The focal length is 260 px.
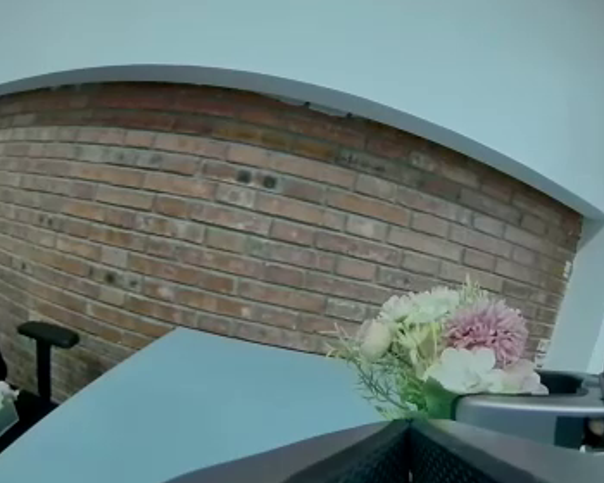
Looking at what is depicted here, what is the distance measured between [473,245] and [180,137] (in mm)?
918

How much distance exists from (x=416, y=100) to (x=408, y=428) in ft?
2.23

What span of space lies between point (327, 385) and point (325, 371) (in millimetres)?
69

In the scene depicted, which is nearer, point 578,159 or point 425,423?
point 425,423

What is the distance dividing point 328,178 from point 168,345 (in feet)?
1.93

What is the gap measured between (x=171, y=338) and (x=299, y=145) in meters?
0.60

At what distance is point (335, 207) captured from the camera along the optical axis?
72.0 cm

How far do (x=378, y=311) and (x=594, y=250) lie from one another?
31.40 inches

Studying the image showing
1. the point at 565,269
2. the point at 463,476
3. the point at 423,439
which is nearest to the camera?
the point at 463,476

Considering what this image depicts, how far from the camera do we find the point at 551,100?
20.13 inches

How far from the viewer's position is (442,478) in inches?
2.21

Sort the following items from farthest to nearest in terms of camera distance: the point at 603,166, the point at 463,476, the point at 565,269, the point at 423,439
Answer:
1. the point at 565,269
2. the point at 603,166
3. the point at 423,439
4. the point at 463,476

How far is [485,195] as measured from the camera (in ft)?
2.17

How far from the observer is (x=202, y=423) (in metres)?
0.38

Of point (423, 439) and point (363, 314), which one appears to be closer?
point (423, 439)

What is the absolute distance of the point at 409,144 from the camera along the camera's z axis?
2.285 ft

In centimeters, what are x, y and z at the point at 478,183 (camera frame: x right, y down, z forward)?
(51.0, -19.9, 66.5)

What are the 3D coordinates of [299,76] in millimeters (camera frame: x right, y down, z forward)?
(-28, -385, 605)

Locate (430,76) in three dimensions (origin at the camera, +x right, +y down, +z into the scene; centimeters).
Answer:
(28.1, -43.0, 56.4)

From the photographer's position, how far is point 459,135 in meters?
0.56

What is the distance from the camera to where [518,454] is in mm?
43

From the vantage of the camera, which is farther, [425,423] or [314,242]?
[314,242]

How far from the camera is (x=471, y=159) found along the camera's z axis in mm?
669
